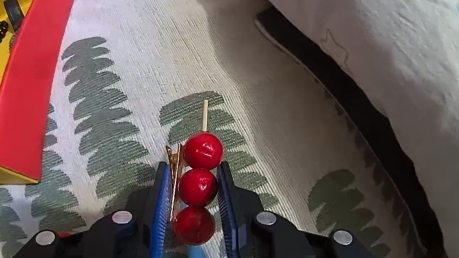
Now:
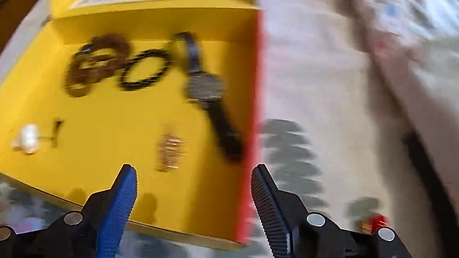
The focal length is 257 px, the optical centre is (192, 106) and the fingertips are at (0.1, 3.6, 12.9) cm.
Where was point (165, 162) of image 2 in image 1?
out of view
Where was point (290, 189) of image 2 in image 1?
[85, 105]
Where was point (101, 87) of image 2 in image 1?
out of view
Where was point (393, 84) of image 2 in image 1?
out of view
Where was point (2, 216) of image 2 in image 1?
out of view
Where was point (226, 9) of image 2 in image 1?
out of view
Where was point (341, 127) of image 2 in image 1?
[156, 24]
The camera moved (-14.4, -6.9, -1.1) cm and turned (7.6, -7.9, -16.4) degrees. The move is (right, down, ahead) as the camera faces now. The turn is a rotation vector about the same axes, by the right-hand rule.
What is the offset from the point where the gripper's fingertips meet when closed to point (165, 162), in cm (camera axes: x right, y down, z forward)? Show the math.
Match in image 1: out of view, so can't triangulate
Depth by eye ≈ 23.7 cm
Right of the camera = (x − centre x) × depth / focal length = (165 − 192) × 23.7 / 257 = -2.5 cm
Down from the camera = (y − centre y) × depth / focal length = (162 − 106) × 23.7 / 257 = 5.2 cm
From the fingertips = (right, down, depth) − fingertips = (-2.5, 5.2, 23.7) − (0.1, 3.6, 12.9) = (-2.6, 1.6, 10.8) cm
Would the fingertips close on that exact spot? no
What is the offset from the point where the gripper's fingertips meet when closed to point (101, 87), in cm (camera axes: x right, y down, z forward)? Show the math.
Match in image 1: out of view, so can't triangulate
Depth by eye ≈ 31.3 cm
Right of the camera ≈ -11.6 cm
Down from the camera ≈ -2.5 cm
From the fingertips = (right, down, depth) − fingertips = (-11.6, -2.5, 31.3) − (0.1, 3.6, 12.9) = (-11.7, -6.1, 18.4) cm
Would the fingertips close on that exact spot? no
